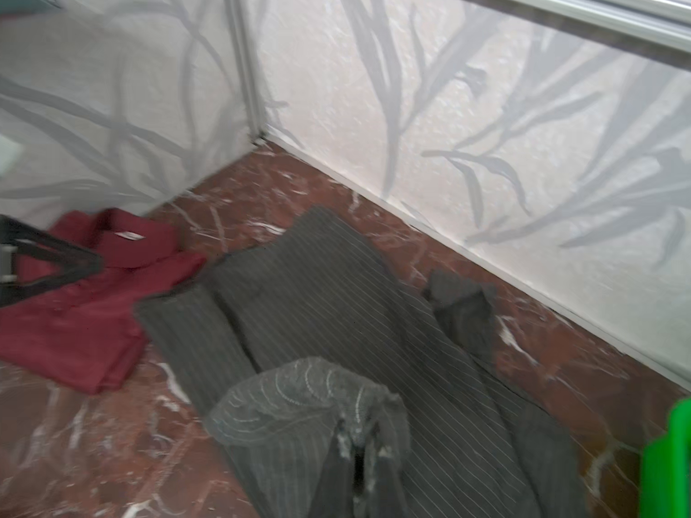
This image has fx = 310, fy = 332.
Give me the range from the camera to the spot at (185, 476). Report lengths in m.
0.382 metres
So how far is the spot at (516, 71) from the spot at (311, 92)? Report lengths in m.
0.404 metres
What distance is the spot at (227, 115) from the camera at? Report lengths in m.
0.748 metres
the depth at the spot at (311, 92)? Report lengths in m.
0.655 metres
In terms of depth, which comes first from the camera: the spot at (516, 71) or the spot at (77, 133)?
the spot at (516, 71)
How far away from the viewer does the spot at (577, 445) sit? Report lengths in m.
0.419 metres
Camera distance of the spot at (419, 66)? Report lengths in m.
0.483 metres
